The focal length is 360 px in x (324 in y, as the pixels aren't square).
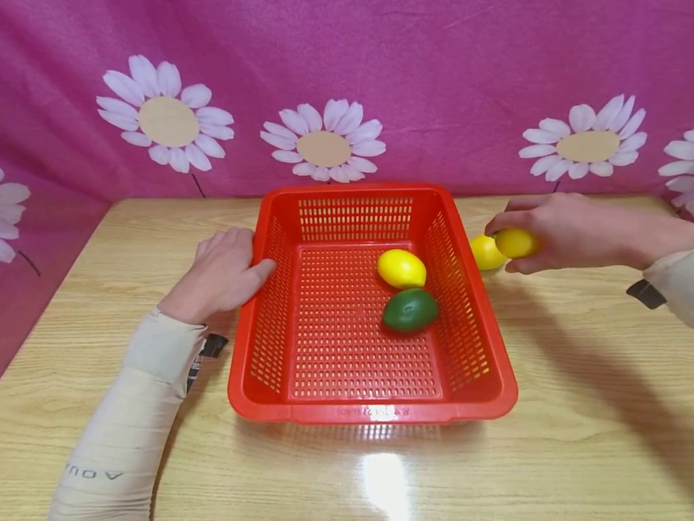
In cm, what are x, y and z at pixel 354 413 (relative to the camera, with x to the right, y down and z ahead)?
(0.6, 15.1, 32.4)

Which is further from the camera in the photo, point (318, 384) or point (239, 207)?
point (239, 207)

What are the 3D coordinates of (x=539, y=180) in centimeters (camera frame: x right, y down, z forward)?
(33.0, -15.2, 64.0)

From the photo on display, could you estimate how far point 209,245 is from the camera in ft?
1.423

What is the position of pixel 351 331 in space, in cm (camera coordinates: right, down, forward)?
(0.5, 10.6, 48.4)

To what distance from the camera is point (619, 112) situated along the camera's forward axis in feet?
1.626

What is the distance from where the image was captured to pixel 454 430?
0.407 m

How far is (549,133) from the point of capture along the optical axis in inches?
21.67

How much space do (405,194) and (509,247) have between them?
178 mm

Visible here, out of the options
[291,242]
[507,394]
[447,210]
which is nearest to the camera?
[507,394]

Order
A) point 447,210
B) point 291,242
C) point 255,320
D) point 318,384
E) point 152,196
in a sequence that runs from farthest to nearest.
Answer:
point 152,196
point 291,242
point 447,210
point 318,384
point 255,320

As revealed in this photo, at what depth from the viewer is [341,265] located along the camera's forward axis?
55.5 centimetres

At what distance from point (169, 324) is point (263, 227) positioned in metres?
0.187

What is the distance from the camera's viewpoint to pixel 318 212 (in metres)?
0.576

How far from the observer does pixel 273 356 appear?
415 mm

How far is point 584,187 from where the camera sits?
0.656 metres

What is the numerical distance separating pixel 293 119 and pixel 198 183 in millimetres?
238

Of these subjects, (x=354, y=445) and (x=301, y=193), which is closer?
(x=354, y=445)

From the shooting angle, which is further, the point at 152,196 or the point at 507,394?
the point at 152,196

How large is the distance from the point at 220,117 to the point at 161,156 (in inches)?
4.86

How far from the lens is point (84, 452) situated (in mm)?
304

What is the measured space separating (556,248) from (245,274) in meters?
0.314

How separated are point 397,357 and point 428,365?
39 mm
